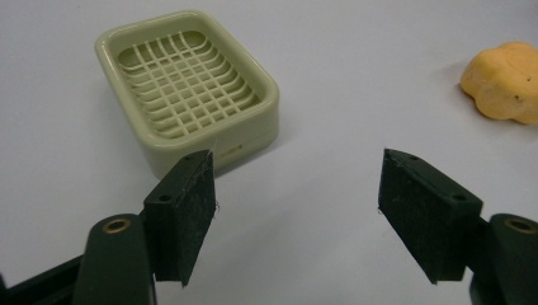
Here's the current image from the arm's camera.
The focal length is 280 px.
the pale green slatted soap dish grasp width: 8.3 cm.
